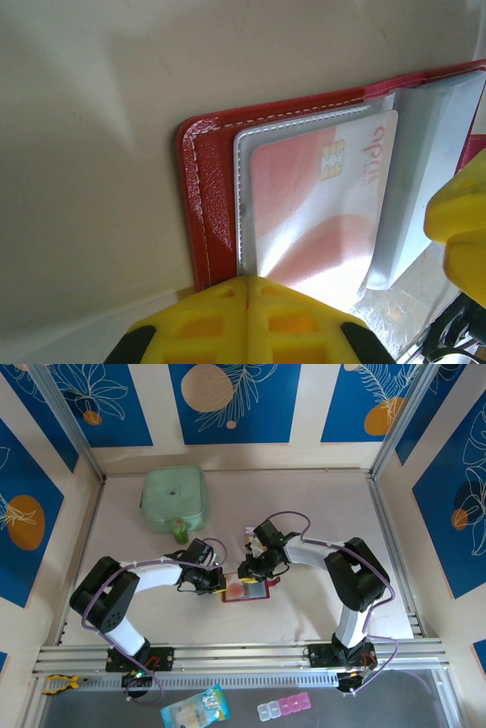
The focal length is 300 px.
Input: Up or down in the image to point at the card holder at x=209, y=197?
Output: up
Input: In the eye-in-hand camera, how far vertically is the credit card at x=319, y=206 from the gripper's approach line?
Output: 24 mm up
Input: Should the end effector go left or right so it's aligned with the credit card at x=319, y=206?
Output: right
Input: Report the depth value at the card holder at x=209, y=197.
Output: 72 mm
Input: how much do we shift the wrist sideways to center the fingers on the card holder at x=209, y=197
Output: 10 mm left
